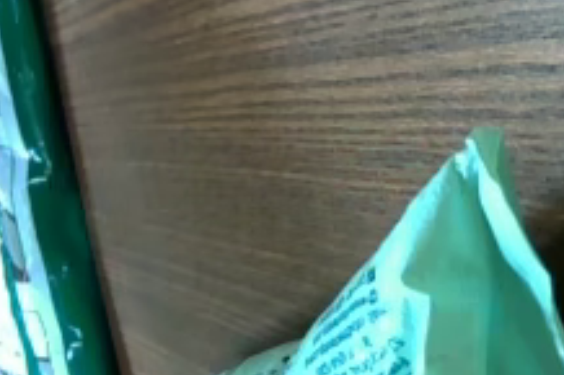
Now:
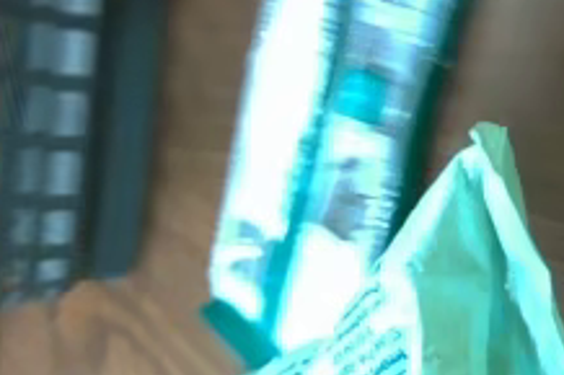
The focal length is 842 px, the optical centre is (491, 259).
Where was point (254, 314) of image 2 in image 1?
out of view
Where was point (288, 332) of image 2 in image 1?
out of view
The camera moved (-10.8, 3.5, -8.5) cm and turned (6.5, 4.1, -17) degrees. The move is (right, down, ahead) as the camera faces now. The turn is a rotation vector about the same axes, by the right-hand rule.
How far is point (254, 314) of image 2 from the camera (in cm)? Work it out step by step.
Match in image 1: out of view, so can't triangulate
Depth ≈ 38.8 cm
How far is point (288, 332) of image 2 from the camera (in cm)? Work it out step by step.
Match in image 1: out of view, so can't triangulate
Depth ≈ 36.5 cm
